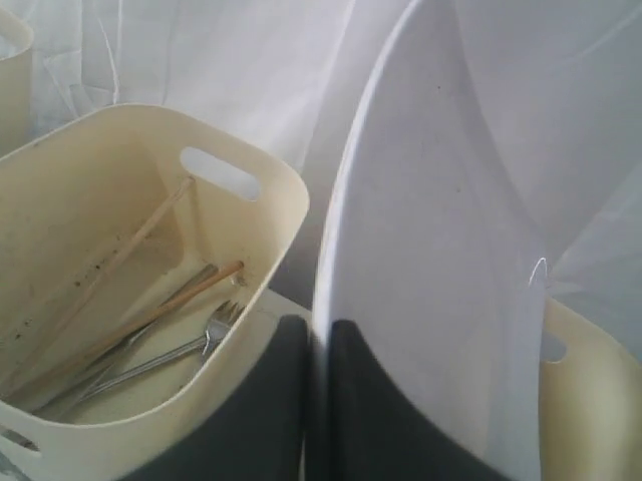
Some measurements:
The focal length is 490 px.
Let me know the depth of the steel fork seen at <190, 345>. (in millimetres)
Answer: 415 millimetres
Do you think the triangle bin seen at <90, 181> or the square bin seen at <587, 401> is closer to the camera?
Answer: The square bin
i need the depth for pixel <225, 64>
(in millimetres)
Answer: 461 millimetres
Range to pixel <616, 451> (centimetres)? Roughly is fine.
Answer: 31 centimetres
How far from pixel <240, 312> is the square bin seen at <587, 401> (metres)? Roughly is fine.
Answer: 0.28 metres
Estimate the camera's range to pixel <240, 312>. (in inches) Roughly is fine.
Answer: 18 inches
